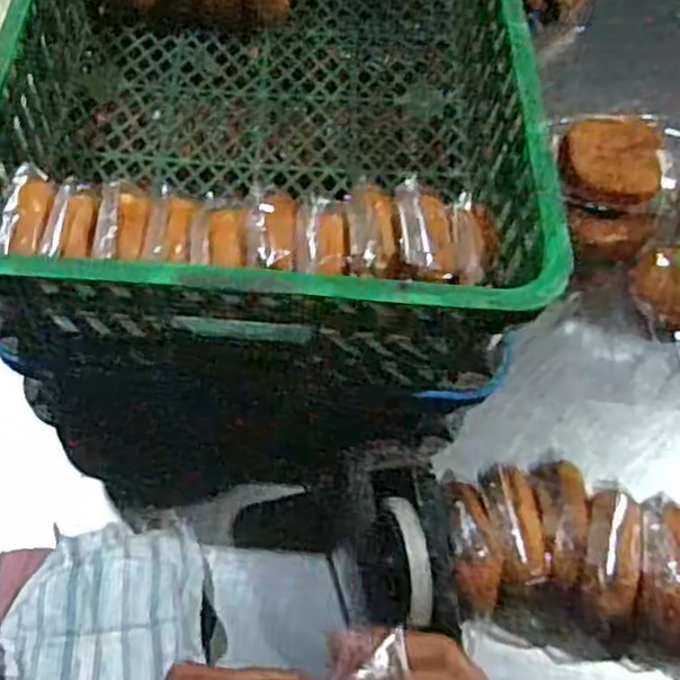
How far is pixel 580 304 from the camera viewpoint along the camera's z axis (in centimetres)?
81.7

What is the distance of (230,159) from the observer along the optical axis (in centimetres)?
71.0

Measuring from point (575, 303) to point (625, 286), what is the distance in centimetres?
4.7

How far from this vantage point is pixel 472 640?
681mm

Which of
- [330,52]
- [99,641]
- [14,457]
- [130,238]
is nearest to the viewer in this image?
[130,238]

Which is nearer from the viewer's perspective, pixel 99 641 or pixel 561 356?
pixel 99 641

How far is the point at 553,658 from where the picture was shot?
67.3cm

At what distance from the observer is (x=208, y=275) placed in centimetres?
50.4

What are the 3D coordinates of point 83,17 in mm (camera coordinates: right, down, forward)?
(-249, -315, 724)

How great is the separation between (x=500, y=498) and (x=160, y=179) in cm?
37.9

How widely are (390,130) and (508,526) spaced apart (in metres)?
0.353

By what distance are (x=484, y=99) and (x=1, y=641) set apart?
1.903 ft

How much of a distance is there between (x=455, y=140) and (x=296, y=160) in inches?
5.59

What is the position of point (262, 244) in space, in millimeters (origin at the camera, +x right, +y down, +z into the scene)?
(-56, -68, 557)

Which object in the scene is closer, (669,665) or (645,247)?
(669,665)

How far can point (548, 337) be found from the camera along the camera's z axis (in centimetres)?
81.3

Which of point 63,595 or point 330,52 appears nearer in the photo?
point 63,595

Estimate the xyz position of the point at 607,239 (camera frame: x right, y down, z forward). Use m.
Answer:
(0.254, -0.102, 0.816)

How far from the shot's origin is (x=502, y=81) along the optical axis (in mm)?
639

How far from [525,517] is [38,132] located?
490 mm

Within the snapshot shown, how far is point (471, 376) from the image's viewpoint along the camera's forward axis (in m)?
0.628

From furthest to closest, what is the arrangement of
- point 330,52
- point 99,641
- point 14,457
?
1. point 330,52
2. point 14,457
3. point 99,641

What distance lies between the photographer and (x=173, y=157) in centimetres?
69.8
